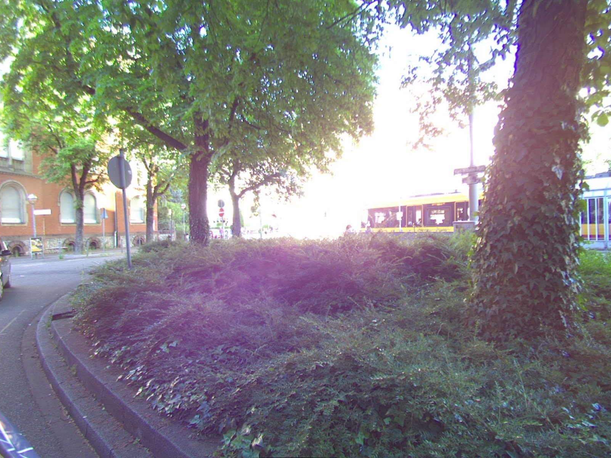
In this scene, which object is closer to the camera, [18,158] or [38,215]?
[38,215]

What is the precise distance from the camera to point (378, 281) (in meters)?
5.04

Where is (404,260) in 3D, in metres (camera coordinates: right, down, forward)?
(1.64, 0.50, 6.39)

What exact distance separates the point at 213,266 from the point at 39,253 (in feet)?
73.4

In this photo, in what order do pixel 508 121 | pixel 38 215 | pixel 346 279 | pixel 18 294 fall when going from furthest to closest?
pixel 38 215 → pixel 18 294 → pixel 346 279 → pixel 508 121

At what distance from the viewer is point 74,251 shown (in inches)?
987

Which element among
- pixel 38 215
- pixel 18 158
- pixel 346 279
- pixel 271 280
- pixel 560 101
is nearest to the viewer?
pixel 560 101

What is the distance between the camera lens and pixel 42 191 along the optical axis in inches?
1030

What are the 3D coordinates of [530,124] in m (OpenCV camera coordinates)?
(1.83, -0.82, 3.15)

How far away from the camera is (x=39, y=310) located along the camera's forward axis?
754 centimetres

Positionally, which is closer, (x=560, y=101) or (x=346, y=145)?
(x=560, y=101)

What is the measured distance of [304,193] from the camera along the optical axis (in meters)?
24.4

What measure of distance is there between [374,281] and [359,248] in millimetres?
685

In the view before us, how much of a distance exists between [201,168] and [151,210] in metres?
20.0

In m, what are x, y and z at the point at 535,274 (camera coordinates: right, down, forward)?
(1.86, 0.36, 3.13)

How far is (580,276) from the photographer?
311 centimetres

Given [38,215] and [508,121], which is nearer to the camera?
[508,121]

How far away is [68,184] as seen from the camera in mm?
28151

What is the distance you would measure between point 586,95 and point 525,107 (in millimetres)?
490

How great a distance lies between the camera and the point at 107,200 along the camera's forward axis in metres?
31.5

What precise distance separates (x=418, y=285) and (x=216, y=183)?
20.4 metres

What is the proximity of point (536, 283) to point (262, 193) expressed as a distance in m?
20.3

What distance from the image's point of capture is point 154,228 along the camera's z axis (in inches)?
1408
